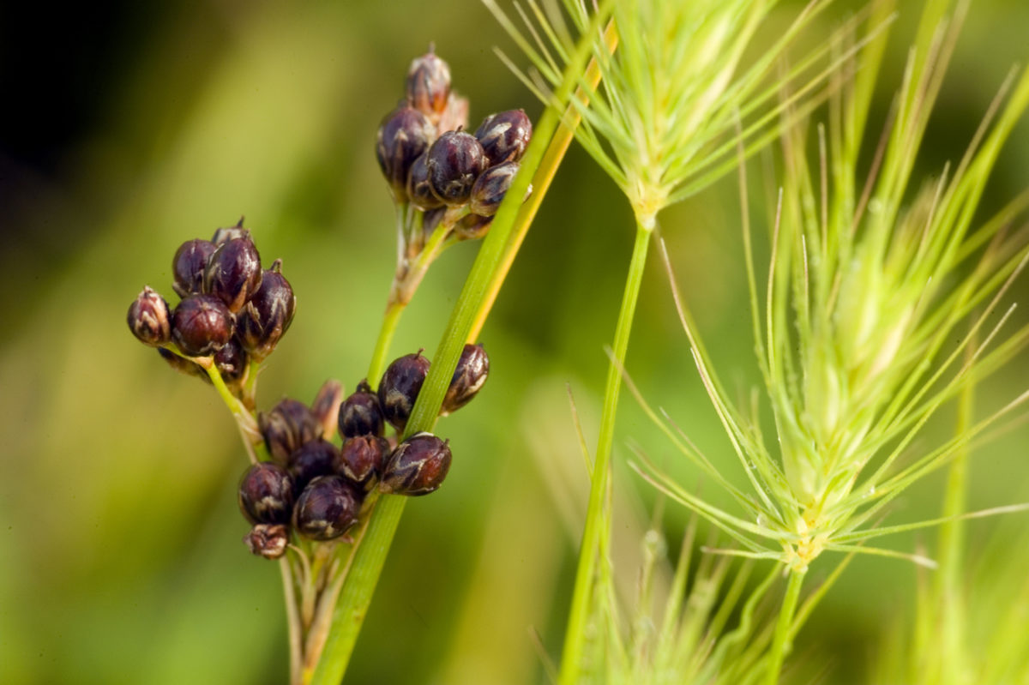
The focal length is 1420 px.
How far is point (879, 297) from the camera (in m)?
0.044
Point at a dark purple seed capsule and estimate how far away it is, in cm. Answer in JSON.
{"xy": [267, 314], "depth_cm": 5.2}
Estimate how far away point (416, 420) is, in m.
0.050
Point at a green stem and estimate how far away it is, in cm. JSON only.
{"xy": [384, 343], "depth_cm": 5.3}
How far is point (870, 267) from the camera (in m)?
0.043
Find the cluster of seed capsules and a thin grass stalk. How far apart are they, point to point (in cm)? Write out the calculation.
Cluster of seed capsules: at (354, 466), depth ≈ 5.0 cm
Thin grass stalk: at (443, 367), depth ≈ 4.8 cm
Offset in the image plane ≈ 0.5 cm
Depth offset = 5.0 - 4.8 = 0.2 cm
Straight-line distance = sqrt(offset in the image plane^2 + depth offset^2) = sqrt(0.5^2 + 0.2^2) = 0.5 cm
